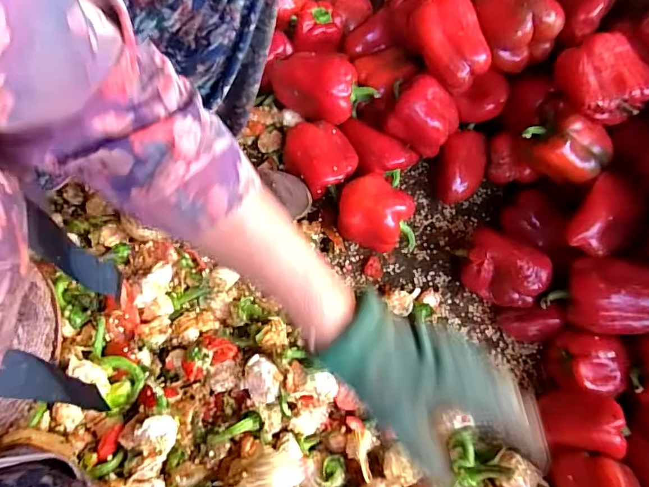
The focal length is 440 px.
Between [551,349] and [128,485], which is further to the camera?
[551,349]

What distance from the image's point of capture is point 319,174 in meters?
0.550

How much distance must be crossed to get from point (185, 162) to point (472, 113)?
1.324 ft

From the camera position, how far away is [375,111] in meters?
0.603

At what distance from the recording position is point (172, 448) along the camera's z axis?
0.427 metres

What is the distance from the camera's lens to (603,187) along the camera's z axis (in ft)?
1.418

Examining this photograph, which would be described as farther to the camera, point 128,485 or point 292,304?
point 128,485

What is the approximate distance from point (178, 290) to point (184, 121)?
13.01 inches

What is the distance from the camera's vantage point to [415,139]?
21.08 inches

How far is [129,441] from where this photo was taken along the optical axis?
0.427 m

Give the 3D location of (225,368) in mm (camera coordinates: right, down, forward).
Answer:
(-105, 134, 472)

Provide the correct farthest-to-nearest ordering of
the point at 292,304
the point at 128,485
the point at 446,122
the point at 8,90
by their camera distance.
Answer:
1. the point at 446,122
2. the point at 128,485
3. the point at 292,304
4. the point at 8,90

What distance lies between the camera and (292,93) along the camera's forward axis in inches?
23.81

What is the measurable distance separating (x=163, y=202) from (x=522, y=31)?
0.425m

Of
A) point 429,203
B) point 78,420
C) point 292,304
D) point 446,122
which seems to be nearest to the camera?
point 292,304

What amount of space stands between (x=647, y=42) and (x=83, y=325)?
0.624 metres

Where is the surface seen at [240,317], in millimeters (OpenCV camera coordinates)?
(-97, 85, 509)

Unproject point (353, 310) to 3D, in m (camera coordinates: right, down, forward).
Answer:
(0.018, 0.041, 0.269)

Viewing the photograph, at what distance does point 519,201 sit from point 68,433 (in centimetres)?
54.1

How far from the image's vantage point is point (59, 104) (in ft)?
0.610

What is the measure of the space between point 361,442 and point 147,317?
273mm

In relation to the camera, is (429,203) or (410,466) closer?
(410,466)

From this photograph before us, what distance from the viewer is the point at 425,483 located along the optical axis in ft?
1.346
